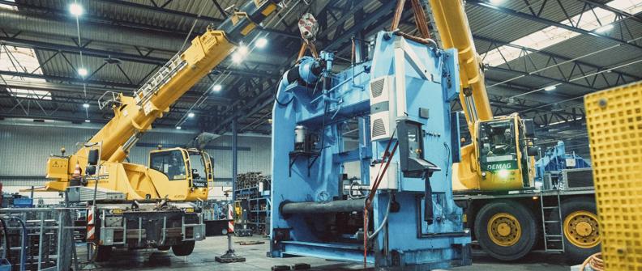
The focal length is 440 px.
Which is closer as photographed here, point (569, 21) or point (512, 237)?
point (512, 237)

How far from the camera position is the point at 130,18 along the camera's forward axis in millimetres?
13508

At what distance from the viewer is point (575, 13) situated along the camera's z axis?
46.4 feet

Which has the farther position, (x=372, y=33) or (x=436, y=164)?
(x=372, y=33)

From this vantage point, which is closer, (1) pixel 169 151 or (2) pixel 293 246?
(2) pixel 293 246

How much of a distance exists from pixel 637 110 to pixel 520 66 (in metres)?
18.6

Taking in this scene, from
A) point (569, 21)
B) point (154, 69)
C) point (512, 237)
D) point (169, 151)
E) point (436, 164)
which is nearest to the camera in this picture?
point (436, 164)

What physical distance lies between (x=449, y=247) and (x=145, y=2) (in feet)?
37.5

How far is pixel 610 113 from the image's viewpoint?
2.50 metres

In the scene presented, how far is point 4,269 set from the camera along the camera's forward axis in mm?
5137

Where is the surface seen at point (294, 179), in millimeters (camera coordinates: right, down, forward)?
(-419, 695, 6922)

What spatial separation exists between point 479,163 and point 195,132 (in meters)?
25.0

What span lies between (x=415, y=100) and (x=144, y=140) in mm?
28259

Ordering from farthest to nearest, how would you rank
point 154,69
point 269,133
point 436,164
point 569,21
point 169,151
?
point 269,133 → point 154,69 → point 569,21 → point 169,151 → point 436,164

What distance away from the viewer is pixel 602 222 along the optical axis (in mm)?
2445

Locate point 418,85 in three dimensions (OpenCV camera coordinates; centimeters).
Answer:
(112, -57, 498)

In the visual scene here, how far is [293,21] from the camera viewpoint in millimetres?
14164

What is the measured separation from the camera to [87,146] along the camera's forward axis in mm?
11031

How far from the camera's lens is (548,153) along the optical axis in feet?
47.8

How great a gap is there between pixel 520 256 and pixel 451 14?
4788mm

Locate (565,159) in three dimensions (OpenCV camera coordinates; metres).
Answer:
(7.99, 0.79, 14.24)

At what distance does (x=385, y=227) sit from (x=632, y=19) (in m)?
14.8

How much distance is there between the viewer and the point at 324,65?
6.28m
